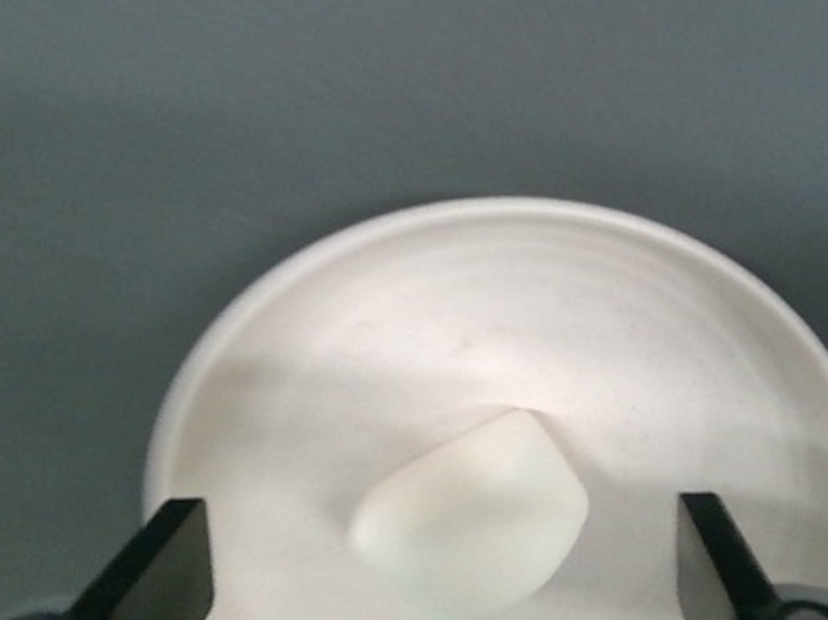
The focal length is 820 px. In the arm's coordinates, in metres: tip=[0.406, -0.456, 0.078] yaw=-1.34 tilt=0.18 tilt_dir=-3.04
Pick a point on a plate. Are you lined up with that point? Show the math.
Plate: pixel (446, 316)
Where the gripper would land: (469, 384)
Offset right in the picture: about -0.005 m
Offset up in the picture: about 0.022 m
Picture right, in the arm's axes = (cos(yaw), sin(yaw)) = (cos(-1.34), sin(-1.34)) = (0.229, -0.973)
Picture up, in the arm's axes = (-sin(yaw), cos(yaw)) = (0.973, 0.229)
Move = offset right * picture right + offset up * picture up = -0.005 * (0.229, -0.973) + 0.022 * (0.973, 0.229) = (0.020, 0.010) m
Goal = tip + move = (0.406, -0.456) + (0.020, 0.010) = (0.426, -0.446) m
Length of the move = sqrt(0.020^2 + 0.010^2) = 0.022 m
Lined up (within 0.02 m)? 0.022 >= 0.02, so no
